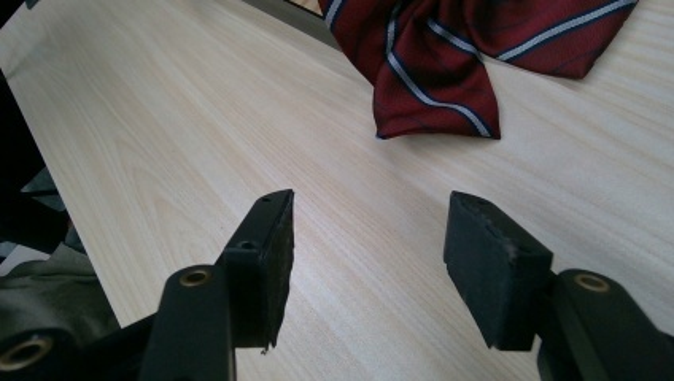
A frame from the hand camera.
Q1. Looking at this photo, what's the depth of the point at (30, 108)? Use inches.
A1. Maybe 14.4 inches.

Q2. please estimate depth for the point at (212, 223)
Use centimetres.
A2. Somewhere near 22.0 centimetres.

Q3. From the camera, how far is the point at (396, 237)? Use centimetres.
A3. About 17.3 centimetres from the camera.

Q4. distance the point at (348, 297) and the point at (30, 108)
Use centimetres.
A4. Roughly 40.8 centimetres in a straight line.

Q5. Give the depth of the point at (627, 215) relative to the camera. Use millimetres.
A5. That's 139 millimetres.

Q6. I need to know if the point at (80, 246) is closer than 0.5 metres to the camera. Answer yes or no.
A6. yes

